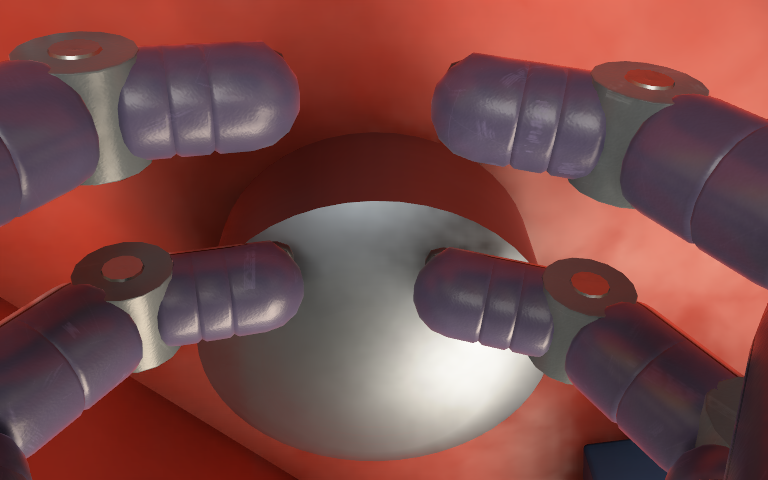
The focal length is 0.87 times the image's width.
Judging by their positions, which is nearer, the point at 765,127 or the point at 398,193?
the point at 765,127

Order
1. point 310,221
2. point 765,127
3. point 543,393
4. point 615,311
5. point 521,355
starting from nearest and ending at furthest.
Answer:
point 765,127 < point 615,311 < point 310,221 < point 521,355 < point 543,393

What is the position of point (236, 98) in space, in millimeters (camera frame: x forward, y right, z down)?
(110, -24, -23)

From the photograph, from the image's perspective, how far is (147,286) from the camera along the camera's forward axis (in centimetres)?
12.9

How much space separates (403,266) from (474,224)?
2.0 centimetres

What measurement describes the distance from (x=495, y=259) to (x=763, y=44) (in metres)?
0.094

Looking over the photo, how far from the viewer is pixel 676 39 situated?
16.9 centimetres

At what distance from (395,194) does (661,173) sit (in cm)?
6.8

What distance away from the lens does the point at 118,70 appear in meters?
0.104

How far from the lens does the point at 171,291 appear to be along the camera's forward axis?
5.18 inches

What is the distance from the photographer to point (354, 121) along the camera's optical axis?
0.593 ft

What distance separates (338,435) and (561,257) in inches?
3.41

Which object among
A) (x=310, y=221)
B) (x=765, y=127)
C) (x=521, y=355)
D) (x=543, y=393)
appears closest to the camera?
(x=765, y=127)

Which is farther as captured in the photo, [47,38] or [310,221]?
[310,221]

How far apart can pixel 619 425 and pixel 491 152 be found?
5.7 centimetres

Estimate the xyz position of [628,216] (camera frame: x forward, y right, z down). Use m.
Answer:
(0.201, 0.073, -0.007)

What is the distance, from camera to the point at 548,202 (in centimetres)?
19.7

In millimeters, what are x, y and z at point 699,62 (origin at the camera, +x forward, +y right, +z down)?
(173, 81, -46)

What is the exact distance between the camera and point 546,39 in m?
0.169

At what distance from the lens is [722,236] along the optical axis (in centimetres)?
9.6

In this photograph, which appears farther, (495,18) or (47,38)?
(495,18)

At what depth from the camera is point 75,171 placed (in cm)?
10.2

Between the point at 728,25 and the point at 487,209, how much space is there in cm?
7.6
